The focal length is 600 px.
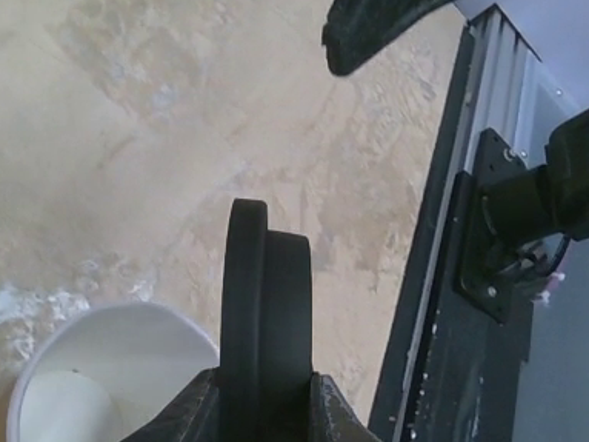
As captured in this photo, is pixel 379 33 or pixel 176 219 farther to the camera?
pixel 176 219

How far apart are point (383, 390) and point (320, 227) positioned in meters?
0.126

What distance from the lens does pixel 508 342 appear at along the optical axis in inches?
20.79

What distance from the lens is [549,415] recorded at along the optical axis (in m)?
0.534

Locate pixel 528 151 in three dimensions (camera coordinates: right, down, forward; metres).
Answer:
(0.257, -0.075, 0.668)

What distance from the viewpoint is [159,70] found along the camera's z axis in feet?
1.270

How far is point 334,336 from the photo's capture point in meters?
0.409

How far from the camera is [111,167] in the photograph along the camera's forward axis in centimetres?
34.3

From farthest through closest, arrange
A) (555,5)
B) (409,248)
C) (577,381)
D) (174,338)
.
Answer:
(555,5) > (577,381) > (409,248) > (174,338)

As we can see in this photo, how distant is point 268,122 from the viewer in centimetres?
43.4

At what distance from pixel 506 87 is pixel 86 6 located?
0.480 metres

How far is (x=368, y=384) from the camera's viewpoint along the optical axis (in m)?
0.414

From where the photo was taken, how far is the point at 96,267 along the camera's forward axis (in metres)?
0.316

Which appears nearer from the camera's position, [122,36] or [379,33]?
[379,33]

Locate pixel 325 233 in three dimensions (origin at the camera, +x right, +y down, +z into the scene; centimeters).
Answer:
(2.2, 1.0, 43.6)

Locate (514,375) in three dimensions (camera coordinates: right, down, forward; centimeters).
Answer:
(19.5, 13.6, 51.8)

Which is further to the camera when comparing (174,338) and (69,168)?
(69,168)

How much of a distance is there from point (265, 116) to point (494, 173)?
269 millimetres

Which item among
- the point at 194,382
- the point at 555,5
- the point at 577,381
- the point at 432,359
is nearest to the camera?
the point at 194,382

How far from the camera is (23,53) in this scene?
0.332 m

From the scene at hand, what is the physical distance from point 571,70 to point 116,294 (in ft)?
2.173

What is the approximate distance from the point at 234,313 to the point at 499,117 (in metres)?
0.583

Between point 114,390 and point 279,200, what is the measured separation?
0.570 ft
